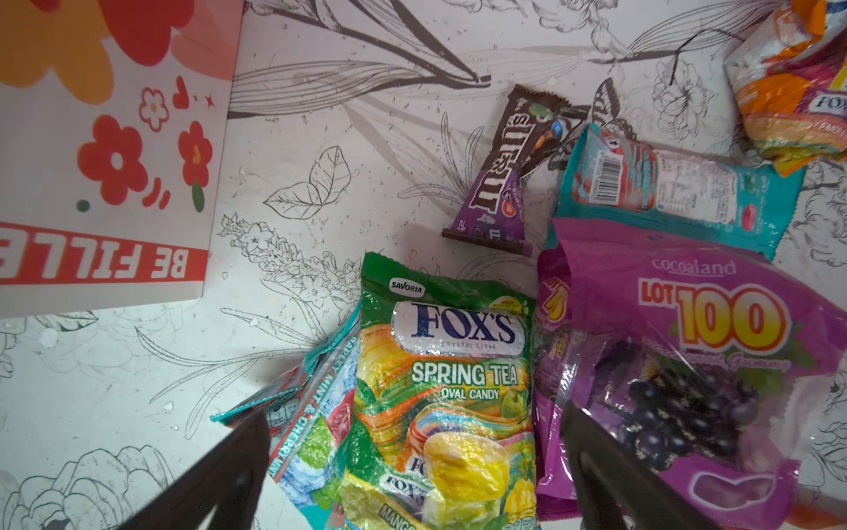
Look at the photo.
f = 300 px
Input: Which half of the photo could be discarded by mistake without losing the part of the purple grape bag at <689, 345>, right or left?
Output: left
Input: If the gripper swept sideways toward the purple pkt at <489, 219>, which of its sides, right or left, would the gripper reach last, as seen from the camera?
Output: right
